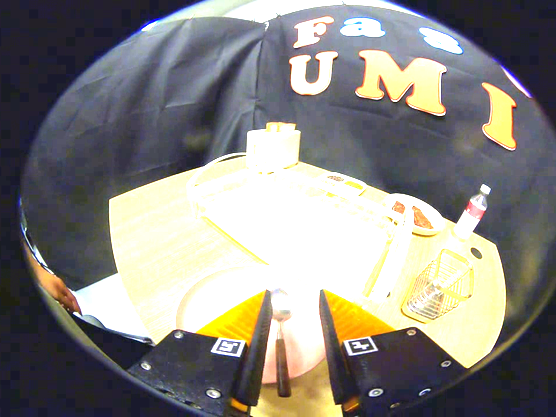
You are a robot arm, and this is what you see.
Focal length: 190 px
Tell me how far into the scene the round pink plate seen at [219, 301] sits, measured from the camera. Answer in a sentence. Looking through the camera, the round pink plate seen at [219, 301] is about 0.208 m away.
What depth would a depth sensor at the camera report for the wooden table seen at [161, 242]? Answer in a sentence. From where the picture was taken, the wooden table seen at [161, 242] is about 0.320 m away.
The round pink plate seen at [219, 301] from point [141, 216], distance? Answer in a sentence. Taking depth into account, the round pink plate seen at [219, 301] and point [141, 216] are 0.353 m apart.
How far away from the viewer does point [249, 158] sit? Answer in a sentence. From the lens, point [249, 158] is about 0.607 m away.
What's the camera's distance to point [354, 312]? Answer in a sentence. In this image, the depth of point [354, 312] is roughly 0.094 m.
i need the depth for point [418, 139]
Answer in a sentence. The picture puts point [418, 139] at a depth of 0.480 m.
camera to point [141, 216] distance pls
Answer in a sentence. From the lens, point [141, 216] is about 0.395 m away.
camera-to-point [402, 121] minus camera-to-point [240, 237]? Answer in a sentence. The front-to-back separation from point [240, 237] back to point [402, 121] is 0.186 m.
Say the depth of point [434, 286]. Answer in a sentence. The camera depth at point [434, 286] is 0.152 m.
